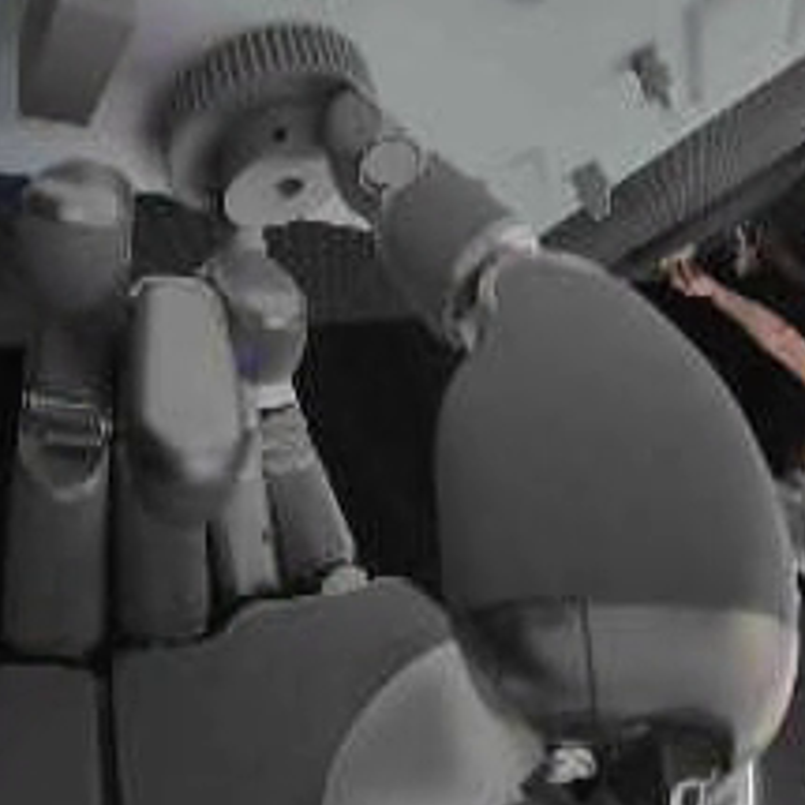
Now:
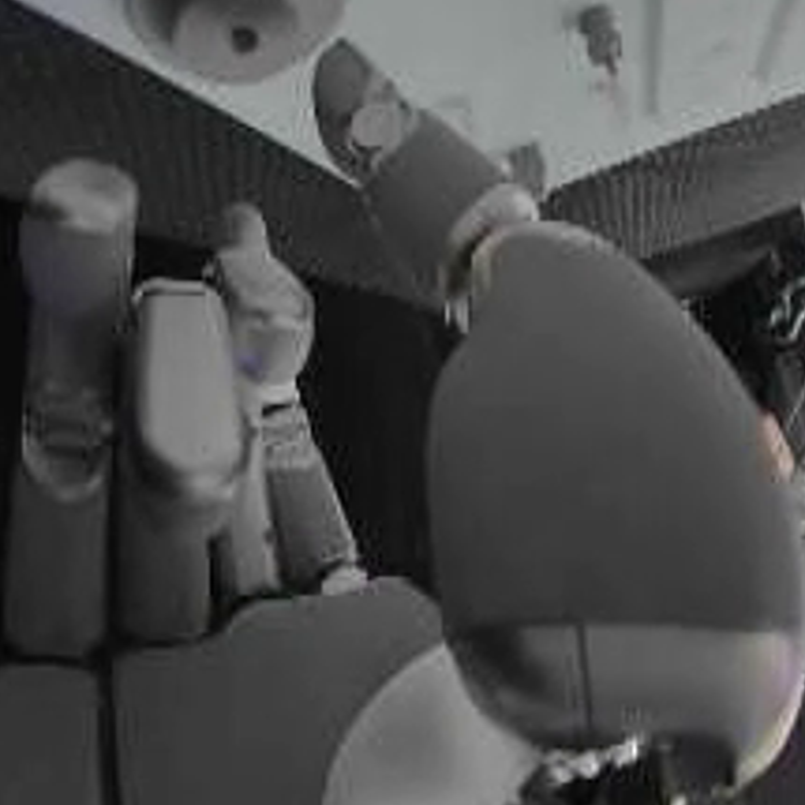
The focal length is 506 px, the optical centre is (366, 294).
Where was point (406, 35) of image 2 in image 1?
[482, 122]
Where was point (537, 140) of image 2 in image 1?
[596, 158]
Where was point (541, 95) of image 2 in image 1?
[598, 125]
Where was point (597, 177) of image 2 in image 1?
[648, 166]
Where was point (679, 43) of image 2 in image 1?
[717, 50]
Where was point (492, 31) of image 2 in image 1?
[555, 95]
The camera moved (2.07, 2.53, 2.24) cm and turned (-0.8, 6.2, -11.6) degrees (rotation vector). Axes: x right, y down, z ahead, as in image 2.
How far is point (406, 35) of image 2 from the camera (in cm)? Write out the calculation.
Same point in image 1: (482, 122)
Lens distortion: too large to triangulate
Estimated depth ≈ 17.0 cm
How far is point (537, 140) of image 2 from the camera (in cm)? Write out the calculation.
Same point in image 1: (596, 158)
Lens distortion: too large to triangulate
Estimated depth ≈ 26.3 cm
